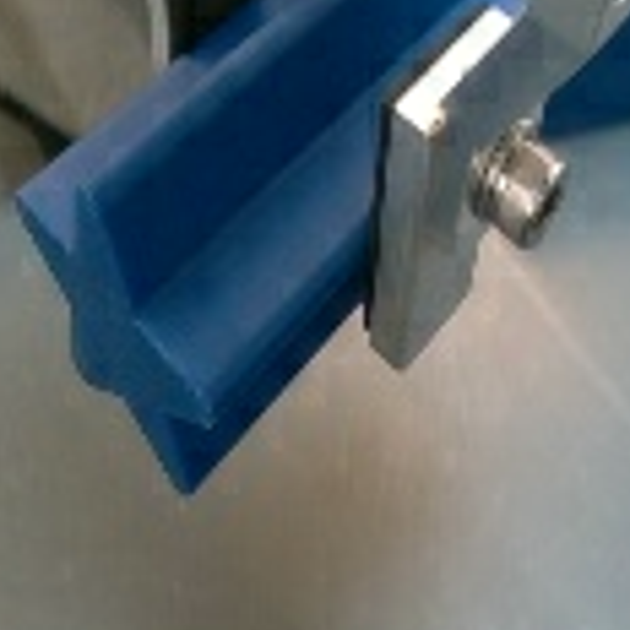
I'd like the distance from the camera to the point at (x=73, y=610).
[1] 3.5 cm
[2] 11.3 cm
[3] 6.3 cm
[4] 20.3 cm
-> 4
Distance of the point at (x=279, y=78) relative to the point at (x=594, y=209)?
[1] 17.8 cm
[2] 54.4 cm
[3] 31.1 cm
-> 1
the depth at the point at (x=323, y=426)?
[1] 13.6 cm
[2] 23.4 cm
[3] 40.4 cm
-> 2
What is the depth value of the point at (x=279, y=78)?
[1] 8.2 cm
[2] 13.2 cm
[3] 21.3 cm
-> 2
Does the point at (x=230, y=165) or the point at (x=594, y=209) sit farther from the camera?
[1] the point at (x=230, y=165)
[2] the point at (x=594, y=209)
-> 2
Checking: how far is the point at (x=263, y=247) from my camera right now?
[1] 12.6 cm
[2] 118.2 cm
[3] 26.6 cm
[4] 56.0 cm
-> 1
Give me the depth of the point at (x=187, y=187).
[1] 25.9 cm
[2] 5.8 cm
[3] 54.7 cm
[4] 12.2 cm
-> 4
